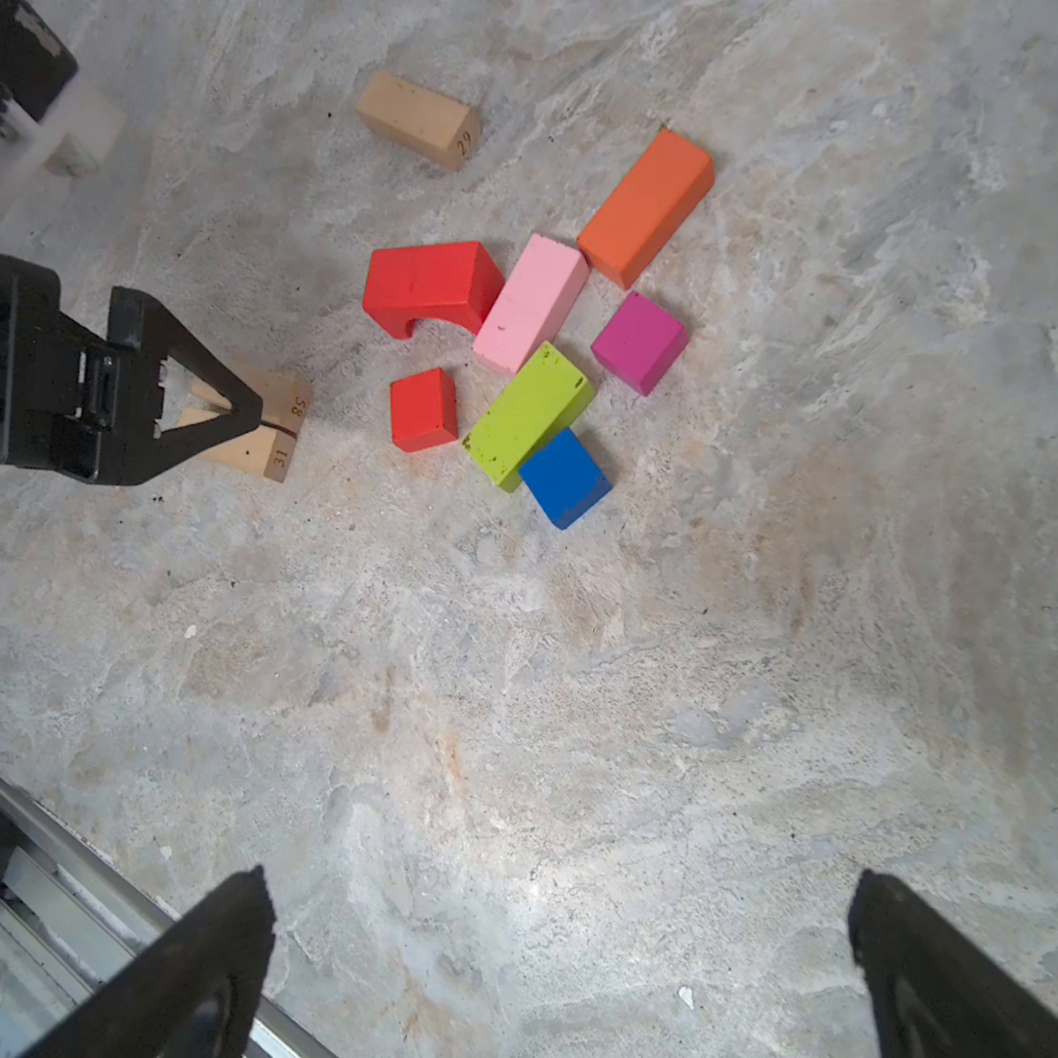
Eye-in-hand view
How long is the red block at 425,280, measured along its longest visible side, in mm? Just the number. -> 70
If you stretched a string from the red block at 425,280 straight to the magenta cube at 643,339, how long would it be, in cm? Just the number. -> 11
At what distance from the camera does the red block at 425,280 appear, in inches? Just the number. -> 11
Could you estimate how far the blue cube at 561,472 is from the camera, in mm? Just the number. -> 261
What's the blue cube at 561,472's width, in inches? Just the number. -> 1
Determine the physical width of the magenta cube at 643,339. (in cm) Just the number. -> 3
